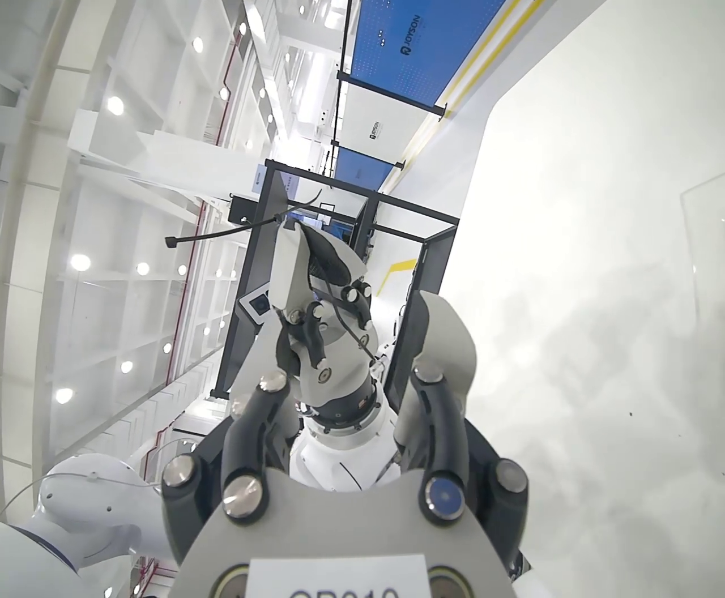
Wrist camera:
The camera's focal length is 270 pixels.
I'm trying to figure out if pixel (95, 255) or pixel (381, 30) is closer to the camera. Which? Pixel (381, 30).
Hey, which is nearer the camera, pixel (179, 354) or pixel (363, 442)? Pixel (363, 442).
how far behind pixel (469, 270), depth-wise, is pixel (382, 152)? Approximately 3.6 meters.
